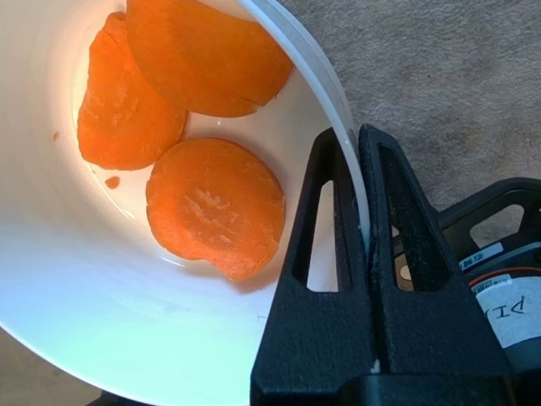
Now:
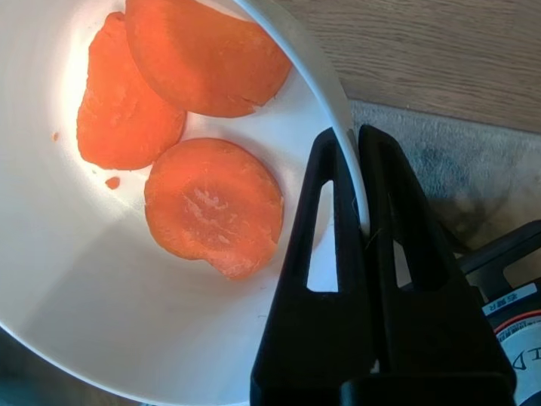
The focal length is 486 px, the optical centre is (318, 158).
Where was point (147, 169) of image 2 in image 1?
moved
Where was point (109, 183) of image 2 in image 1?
moved
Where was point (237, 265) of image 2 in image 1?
moved
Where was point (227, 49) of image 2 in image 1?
moved
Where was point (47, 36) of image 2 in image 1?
moved
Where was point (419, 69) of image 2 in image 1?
out of view
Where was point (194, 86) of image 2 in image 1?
moved
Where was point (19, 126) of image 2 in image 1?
moved
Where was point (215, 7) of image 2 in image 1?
moved
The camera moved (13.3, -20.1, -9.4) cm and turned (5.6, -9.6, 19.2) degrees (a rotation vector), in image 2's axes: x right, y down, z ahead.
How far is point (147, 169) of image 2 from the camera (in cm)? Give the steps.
Match in image 1: it moved, so can't triangulate
Depth by eye ≈ 15.5 cm
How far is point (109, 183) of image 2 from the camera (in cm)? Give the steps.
Match in image 1: it moved, so can't triangulate
Depth by eye ≈ 15.8 cm
